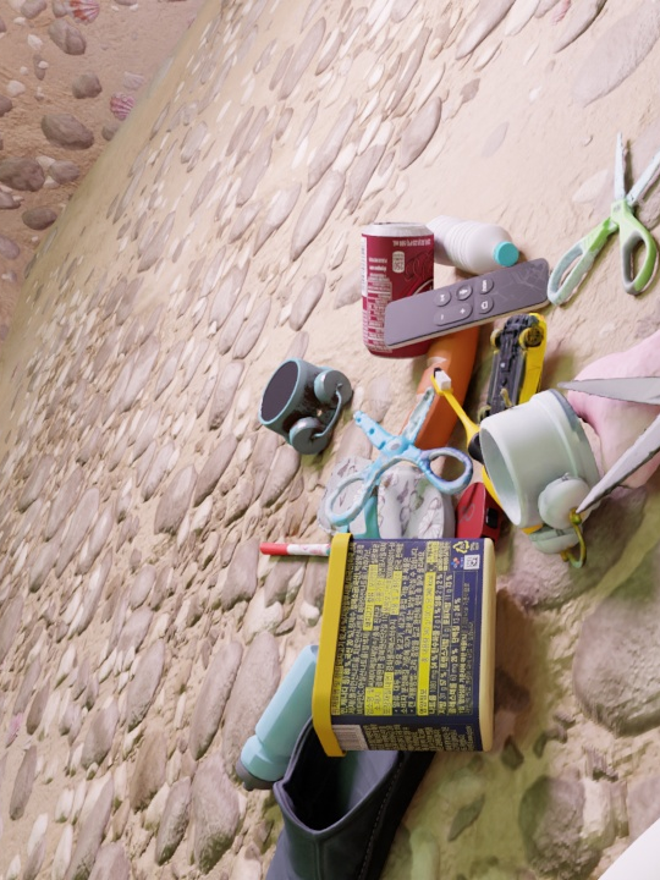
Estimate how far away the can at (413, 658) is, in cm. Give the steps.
Edges: (402, 539), (402, 750)
Real size parallel to the image plane ≈ 13.6 cm
Apparent size = 750 - 539 = 211 px
Focal length ≈ 1120 px
Depth = focal length · real size / apparent size = 1120 · 13.6 / 211 = 72.2 cm
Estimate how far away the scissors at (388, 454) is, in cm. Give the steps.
Edges: (321, 523), (462, 451)
Real size parallel to the image plane ≈ 11.9 cm
Apparent size = √((462 - 321)² + (523 - 451)²) = 158 px
Depth = focal length · real size / apparent size = 1120 · 11.9 / 158 = 84.4 cm
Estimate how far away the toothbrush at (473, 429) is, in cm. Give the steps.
Edges: (431, 367), (530, 534)
Real size parallel to the image plane ≈ 14.1 cm
Apparent size = √((530 - 431)² + (534 - 367)²) = 194 px
Depth = focal length · real size / apparent size = 1120 · 14.1 / 194 = 81.4 cm
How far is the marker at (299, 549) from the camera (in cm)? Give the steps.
Edges: (258, 549), (329, 550)
Real size parallel to the image plane ≈ 6.6 cm
Apparent size = √((329 - 258)² + (550 - 549)²) = 71 px
Depth = focal length · real size / apparent size = 1120 · 6.6 / 71 = 104.1 cm
